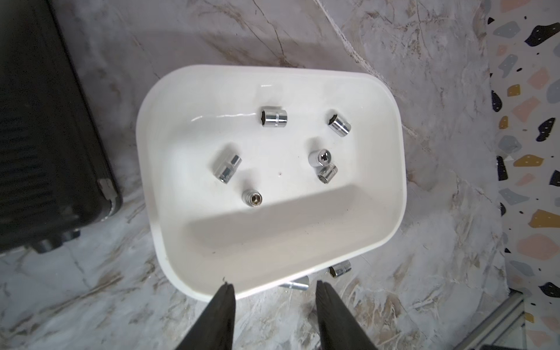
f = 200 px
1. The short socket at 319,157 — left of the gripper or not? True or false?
false
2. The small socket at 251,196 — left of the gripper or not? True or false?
true
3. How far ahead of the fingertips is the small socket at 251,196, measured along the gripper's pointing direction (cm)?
10 cm
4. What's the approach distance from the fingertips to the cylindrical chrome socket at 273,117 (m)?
0.15 m
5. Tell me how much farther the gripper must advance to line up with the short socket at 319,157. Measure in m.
0.15 m
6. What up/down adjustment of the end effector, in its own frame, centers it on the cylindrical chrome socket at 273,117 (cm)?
up: 5 cm
